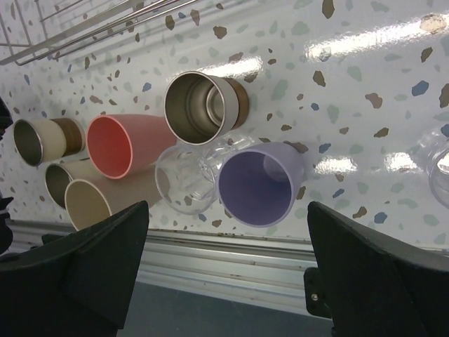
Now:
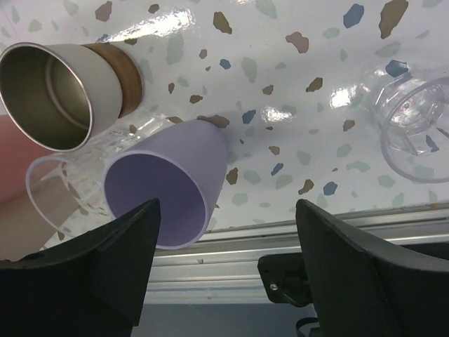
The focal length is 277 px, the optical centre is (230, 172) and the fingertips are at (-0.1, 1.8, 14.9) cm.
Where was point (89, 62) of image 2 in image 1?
[227, 89]
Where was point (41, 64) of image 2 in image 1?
[190, 86]
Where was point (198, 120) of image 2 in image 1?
[284, 143]
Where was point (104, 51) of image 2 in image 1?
[232, 84]
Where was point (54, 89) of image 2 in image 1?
[189, 103]
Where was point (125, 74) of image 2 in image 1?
[242, 101]
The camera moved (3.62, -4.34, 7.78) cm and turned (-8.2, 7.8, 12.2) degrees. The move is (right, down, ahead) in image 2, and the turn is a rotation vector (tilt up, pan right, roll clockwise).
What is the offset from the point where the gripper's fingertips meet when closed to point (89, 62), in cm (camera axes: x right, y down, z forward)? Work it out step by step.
Match in image 1: (227, 89)
Lens distortion: small
With the camera's turn undone = (227, 89) rotated by (8.2, -7.8, -12.2) degrees = (165, 49)
Shift in x = 165 - 89 = 76 px
Pixels from centre = 165 - 230 = -65 px
Depth = (focal length * move right - pixels from centre * move ahead) / shift = (277 * 3.62 - (-65) * 7.78) / 76 = (1002.74 - (-505.7)) / 76 = 1508.44 / 76 = 19.8 cm
Right of the camera = (x - centre x) * depth / focal length = (89 - 230) * 19.8 / 277 = -10.1 cm
Down from the camera = (y - centre y) * depth / focal length = (62 - 172) * 19.8 / 277 = -7.9 cm
From the fingertips = (right, down, depth) - fingertips = (-10.1, -7.9, 19.8) - (-0.1, 1.8, 14.9) = (-10.0, -9.7, 4.9) cm
Between the fingers? no
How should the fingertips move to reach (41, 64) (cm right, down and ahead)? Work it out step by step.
Match in image 1: (190, 86)
Lens distortion: small
With the camera's turn undone = (190, 86) rotated by (8.2, -7.8, -12.2) degrees = (124, 52)
Shift in x = 124 - 41 = 83 px
Pixels from centre = 124 - 230 = -106 px
Depth = (focal length * move right - pixels from centre * move ahead) / shift = (277 * 3.62 - (-106) * 7.78) / 83 = (1002.74 - (-824.68)) / 83 = 1827.42 / 83 = 22.0 cm
Right of the camera ≈ -15.2 cm
Down from the camera ≈ -8.7 cm
From the fingertips = (right, down, depth) - fingertips = (-15.2, -8.7, 22.0) - (-0.1, 1.8, 14.9) = (-15.1, -10.5, 7.1) cm
Between the fingers? no
